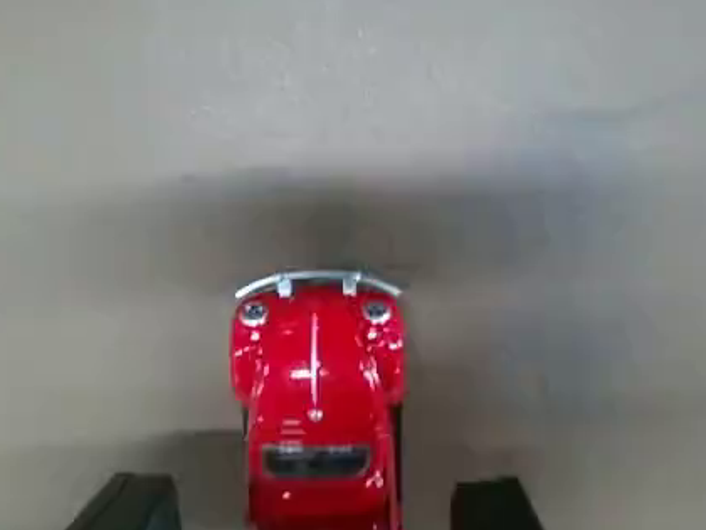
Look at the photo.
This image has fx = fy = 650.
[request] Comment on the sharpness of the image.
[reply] Somewhat soft and blurry.
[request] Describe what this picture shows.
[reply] A shiny red toy car with a silver bumper sits on a plain greyish surface, seen from above, with two dark gripper fingers at the bottom edge.
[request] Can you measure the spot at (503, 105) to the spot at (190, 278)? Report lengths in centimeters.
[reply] 9.3
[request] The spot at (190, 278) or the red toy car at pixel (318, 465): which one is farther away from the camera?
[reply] spot at (190, 278)
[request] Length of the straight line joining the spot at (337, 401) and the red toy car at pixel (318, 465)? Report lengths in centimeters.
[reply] 1.4
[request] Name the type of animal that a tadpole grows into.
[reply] A tadpole grows into a frog or a toad.
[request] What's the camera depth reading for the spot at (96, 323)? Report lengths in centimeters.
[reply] 17.7
